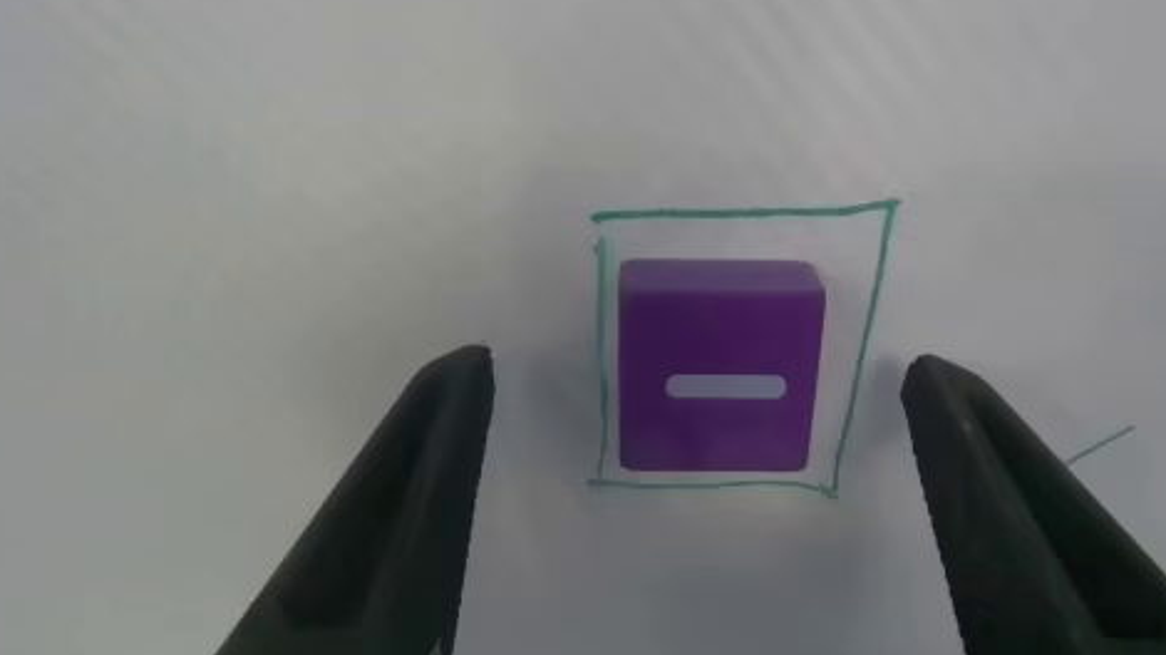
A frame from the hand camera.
<question>Camera-to-purple block range?</question>
<answer>11 cm.</answer>
<question>Tell me how wide the purple block is.</question>
<answer>3 cm.</answer>
<question>Measure how far the purple block at <720, 318> and the green drawn square at <884, 207> are from each other.</question>
<answer>3 cm.</answer>
<question>How far back from the lens is the green drawn square at <884, 207>?</question>
<answer>12 cm.</answer>
